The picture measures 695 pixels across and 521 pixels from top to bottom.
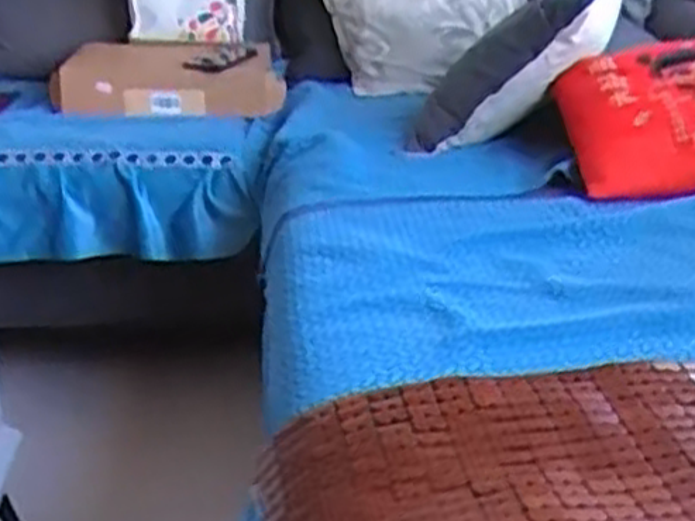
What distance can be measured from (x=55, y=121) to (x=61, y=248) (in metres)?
0.306

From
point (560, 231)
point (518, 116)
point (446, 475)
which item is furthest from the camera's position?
point (518, 116)

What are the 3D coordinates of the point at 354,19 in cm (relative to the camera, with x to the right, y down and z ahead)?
(1.5, -48.1, 202.1)

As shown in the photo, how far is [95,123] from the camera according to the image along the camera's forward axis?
73.34 inches

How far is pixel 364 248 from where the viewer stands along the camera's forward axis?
1192 mm

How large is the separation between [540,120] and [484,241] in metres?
0.384

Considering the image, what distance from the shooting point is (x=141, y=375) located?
1843 mm

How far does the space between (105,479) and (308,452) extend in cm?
96.2

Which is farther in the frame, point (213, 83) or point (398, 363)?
point (213, 83)

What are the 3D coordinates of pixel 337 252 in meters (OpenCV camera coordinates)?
(-0.011, -0.009, 1.185)

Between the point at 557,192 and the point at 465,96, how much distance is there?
344 mm

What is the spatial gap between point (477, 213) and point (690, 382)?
474 mm

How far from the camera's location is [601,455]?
77.4cm

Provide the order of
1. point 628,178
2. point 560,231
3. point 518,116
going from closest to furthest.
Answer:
point 560,231
point 628,178
point 518,116

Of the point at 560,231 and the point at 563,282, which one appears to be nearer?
the point at 563,282

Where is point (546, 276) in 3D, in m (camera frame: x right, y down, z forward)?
(0.220, 0.018, 1.098)

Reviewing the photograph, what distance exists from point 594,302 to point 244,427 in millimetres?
859

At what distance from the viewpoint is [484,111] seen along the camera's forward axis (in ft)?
4.926

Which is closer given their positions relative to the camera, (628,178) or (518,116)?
(628,178)

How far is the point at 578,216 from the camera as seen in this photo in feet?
4.152

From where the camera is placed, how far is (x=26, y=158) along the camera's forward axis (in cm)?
166.4

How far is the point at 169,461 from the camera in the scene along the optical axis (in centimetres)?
170.2

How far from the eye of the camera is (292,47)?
2.279 metres
